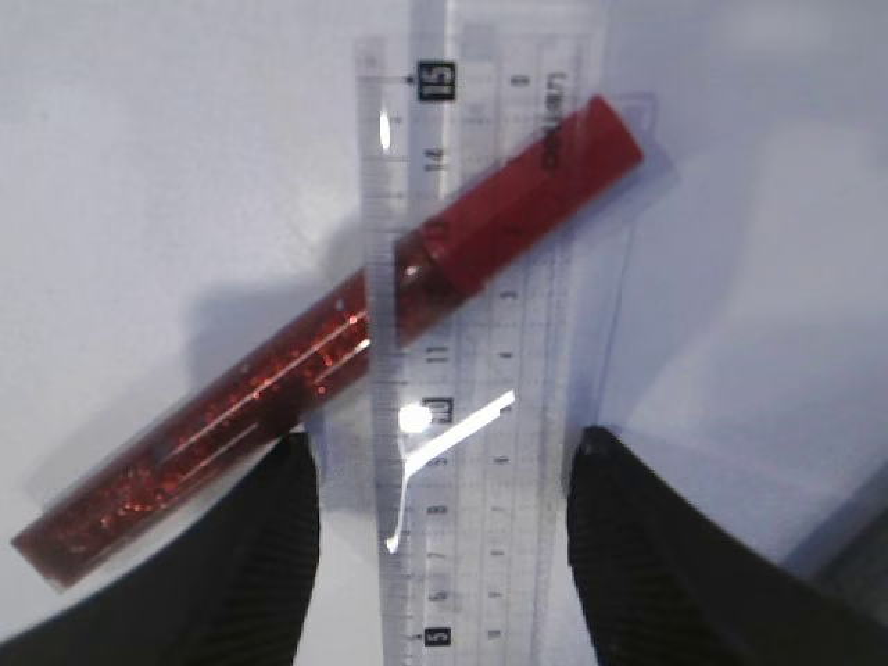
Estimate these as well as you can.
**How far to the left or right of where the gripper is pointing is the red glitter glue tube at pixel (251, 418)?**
Left: 3.1cm.

